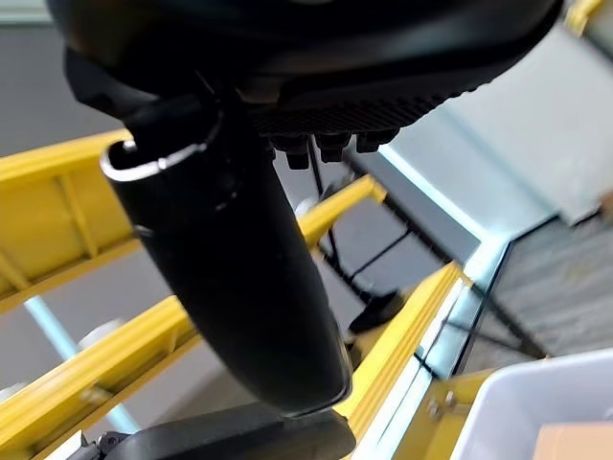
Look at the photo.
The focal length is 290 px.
- Which is at less depth: the spot at <73, 72> or the spot at <422, 113>?
- The spot at <73, 72>
- does the spot at <318, 279> exceed 100 mm in distance from the camera
- Nope
- Which is the more distant of the spot at <262, 386> and the spot at <387, 105>?
- The spot at <262, 386>
- How far back from the lens is the spot at <298, 256>?
- Approximately 72 mm
- What's the distance from my viewpoint to the spot at <317, 369>?
- Approximately 89 mm
- Report the point-to-point distance between the spot at <318, 279> and the spot at <298, 256>.
- Approximately 14 mm
- Now find how far the spot at <73, 72> is from the spot at <387, 105>.
- Approximately 59 mm
